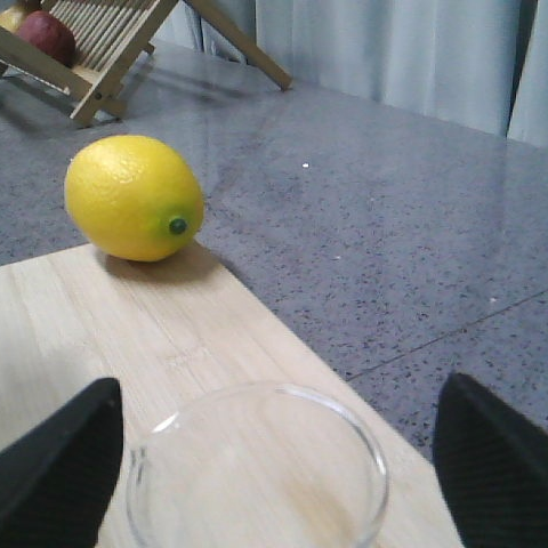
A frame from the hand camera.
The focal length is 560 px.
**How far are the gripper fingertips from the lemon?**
~0.179 m

